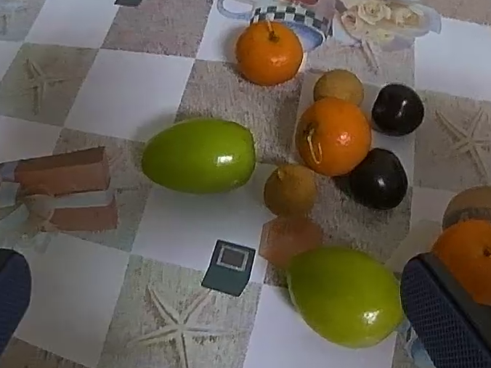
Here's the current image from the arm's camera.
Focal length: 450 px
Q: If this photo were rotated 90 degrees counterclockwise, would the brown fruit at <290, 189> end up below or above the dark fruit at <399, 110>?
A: Below.
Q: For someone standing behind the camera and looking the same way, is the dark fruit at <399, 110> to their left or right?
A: Right.
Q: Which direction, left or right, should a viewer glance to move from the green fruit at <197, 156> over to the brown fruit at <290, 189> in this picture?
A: Right.
